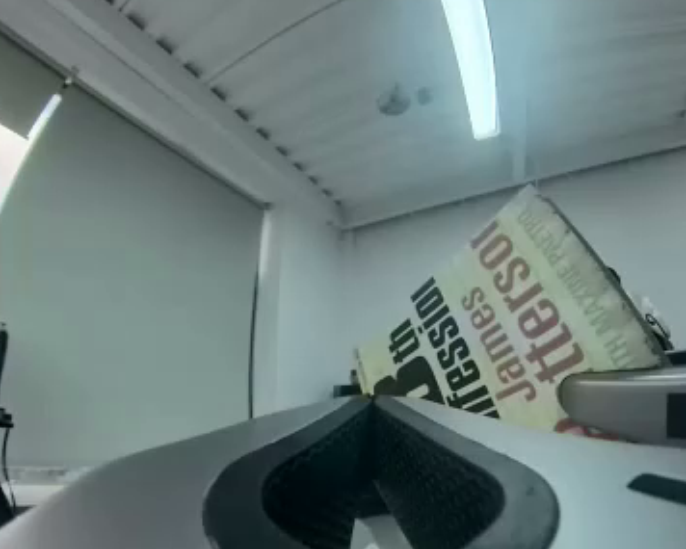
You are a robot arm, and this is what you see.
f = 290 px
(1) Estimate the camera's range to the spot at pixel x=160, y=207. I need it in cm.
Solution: 171.8
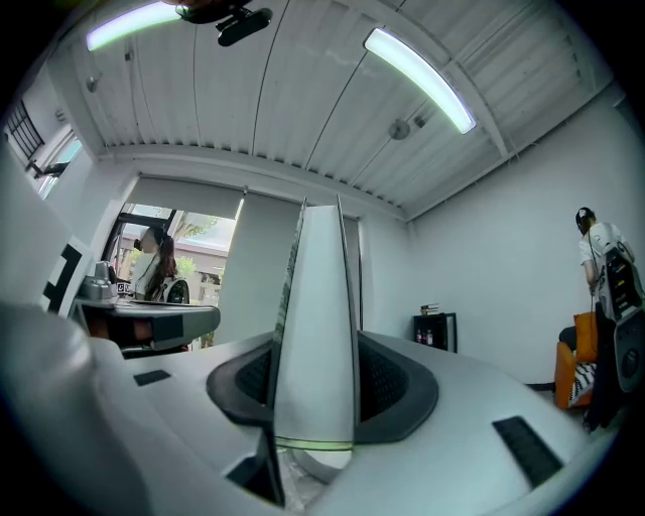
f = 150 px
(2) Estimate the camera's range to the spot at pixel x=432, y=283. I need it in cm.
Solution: 213.2
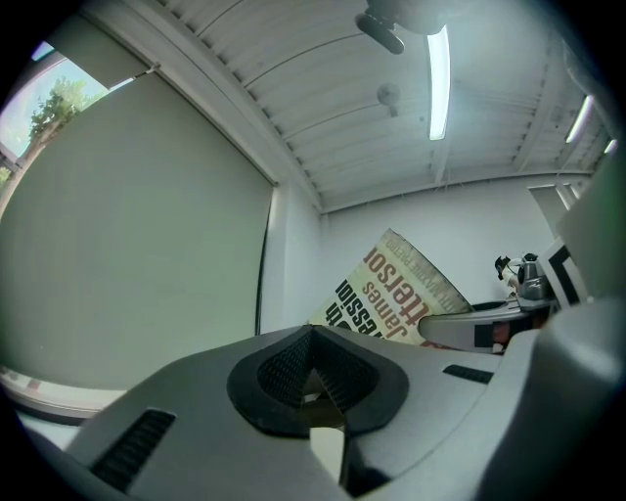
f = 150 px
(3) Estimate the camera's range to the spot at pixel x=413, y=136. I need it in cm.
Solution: 138.1
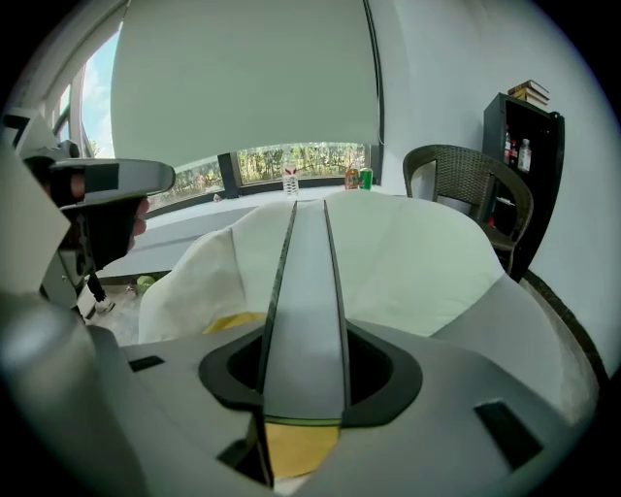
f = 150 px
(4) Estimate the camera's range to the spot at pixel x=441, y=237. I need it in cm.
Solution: 21.6
